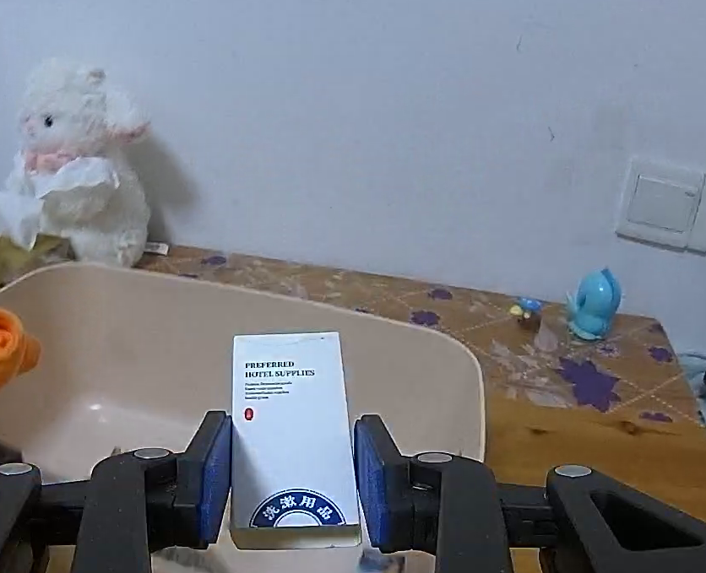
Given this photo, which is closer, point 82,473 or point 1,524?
point 1,524

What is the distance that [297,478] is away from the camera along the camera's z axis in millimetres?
132

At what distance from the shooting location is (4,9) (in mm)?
616

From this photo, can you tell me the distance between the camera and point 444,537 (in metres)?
0.075

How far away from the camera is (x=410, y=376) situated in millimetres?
375

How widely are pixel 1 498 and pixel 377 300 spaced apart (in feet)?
1.869

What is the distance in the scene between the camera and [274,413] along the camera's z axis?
143mm

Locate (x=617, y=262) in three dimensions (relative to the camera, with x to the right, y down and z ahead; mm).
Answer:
(291, -26, 649)

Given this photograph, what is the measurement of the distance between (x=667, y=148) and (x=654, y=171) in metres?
0.029

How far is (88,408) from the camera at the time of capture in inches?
16.96

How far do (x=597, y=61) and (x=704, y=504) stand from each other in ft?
1.361

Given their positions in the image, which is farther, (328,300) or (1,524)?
(328,300)

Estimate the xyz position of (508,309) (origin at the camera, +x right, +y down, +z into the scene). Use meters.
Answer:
(0.164, 0.024, 0.650)

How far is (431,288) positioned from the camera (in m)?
0.676

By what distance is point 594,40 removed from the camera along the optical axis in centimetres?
55.5

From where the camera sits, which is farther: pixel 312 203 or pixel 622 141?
pixel 312 203

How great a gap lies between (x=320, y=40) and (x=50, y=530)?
587mm

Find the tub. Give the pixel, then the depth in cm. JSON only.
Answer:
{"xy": [456, 366], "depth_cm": 35.3}

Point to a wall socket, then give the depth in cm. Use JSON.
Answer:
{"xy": [692, 200], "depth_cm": 60.1}

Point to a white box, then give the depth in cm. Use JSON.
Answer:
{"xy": [291, 419], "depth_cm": 14.2}
